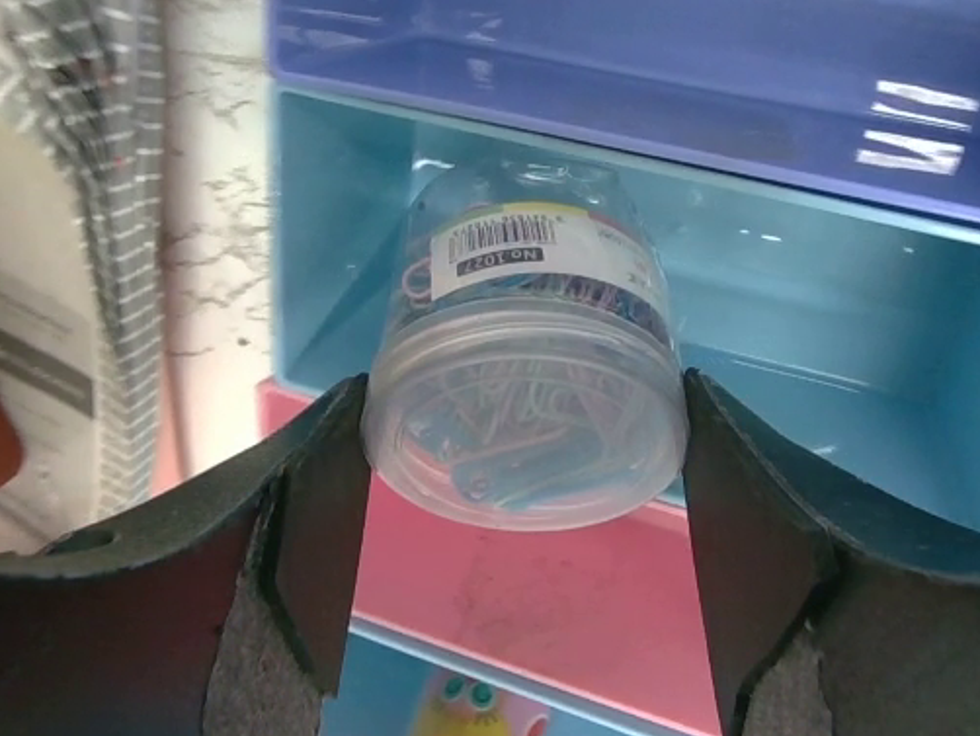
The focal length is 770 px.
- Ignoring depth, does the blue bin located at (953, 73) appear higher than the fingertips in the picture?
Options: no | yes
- yes
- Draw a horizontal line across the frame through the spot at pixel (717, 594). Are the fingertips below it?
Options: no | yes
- no
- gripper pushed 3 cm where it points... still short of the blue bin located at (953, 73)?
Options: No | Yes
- Yes
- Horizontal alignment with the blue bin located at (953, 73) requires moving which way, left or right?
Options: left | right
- right
